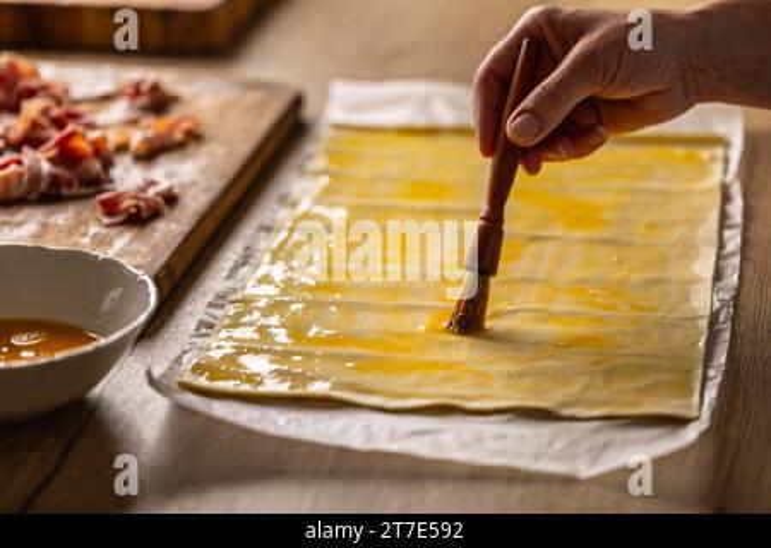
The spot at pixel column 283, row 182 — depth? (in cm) 119.4 centimetres.
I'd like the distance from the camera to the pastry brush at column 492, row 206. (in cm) 97.7 centimetres.
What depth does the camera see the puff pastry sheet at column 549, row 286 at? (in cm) 103.3 centimetres.
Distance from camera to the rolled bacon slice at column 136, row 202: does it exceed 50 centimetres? Yep.
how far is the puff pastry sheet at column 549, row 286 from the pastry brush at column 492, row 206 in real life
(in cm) 7.8 centimetres.
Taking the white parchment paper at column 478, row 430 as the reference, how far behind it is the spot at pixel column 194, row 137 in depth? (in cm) 32.5 centimetres.
